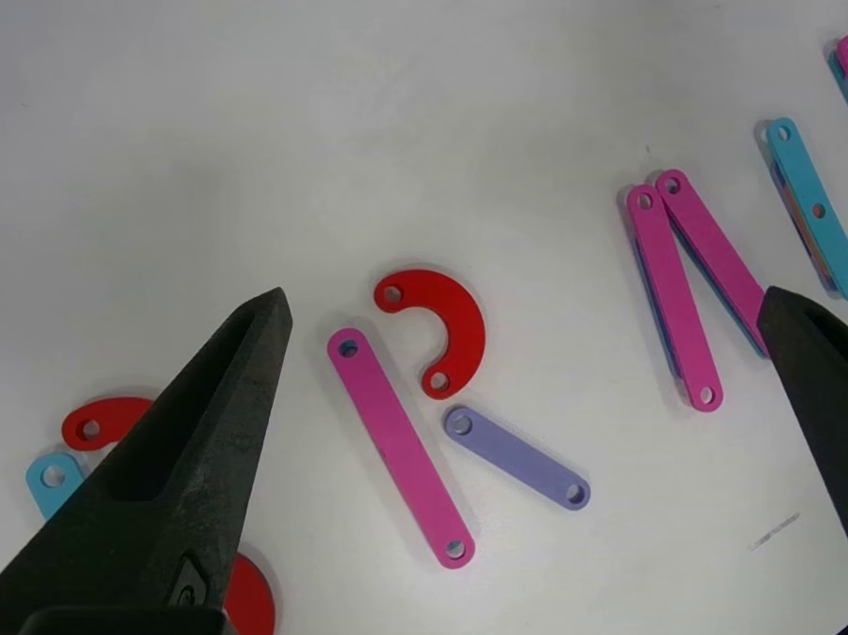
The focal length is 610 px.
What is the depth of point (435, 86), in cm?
32.3
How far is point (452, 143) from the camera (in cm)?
32.3
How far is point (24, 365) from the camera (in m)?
0.273
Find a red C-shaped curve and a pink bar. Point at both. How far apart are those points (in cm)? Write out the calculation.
Red C-shaped curve: at (424, 288), depth ≈ 30.9 cm
Pink bar: at (361, 373), depth ≈ 29.3 cm
Offset in the image plane ≈ 5.1 cm
Depth offset = 30.9 - 29.3 = 1.6 cm
Total distance = √(offset in the image plane² + depth offset²) = √(5.1² + 1.6²) = 5.3 cm
